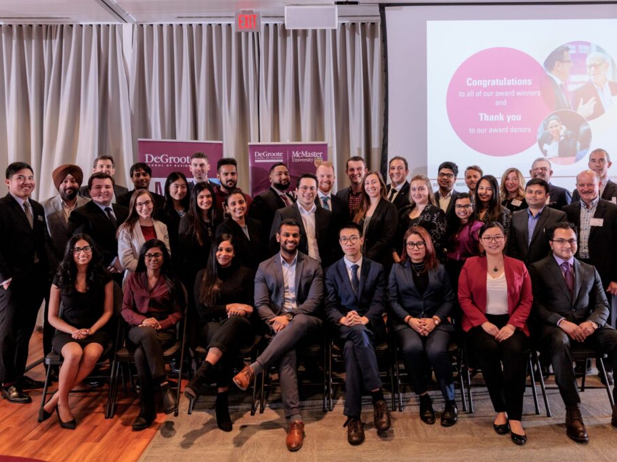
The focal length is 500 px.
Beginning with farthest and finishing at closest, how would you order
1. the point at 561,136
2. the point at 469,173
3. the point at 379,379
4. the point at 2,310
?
the point at 561,136 > the point at 469,173 > the point at 2,310 > the point at 379,379

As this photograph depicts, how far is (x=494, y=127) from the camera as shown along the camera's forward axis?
16.8 ft

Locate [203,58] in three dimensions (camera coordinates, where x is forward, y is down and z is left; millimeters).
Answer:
(5837, -2024, 1229)

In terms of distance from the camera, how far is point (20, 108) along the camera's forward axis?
590cm

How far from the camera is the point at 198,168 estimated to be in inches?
182

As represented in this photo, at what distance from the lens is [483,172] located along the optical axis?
5190 mm

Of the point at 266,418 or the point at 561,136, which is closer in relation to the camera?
the point at 266,418

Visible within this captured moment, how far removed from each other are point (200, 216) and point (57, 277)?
1.04 metres

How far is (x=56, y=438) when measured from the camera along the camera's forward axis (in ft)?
9.66

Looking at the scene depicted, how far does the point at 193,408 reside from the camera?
131 inches

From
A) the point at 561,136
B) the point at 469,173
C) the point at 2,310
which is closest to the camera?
the point at 2,310

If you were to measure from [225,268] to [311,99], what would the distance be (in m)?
3.09

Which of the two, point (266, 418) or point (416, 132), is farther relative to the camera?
point (416, 132)

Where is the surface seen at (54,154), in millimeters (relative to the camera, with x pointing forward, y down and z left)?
(5896, -902, 2991)

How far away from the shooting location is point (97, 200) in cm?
380

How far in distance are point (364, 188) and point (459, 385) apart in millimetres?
1583

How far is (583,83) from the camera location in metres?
5.10

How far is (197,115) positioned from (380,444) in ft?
14.6

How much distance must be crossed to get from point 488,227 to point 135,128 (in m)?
4.38

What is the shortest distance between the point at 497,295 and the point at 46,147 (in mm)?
5225

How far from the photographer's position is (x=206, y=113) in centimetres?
588

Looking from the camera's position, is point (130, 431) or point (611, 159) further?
point (611, 159)

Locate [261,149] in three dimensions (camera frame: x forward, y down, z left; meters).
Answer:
(5.18, -0.85, 0.49)
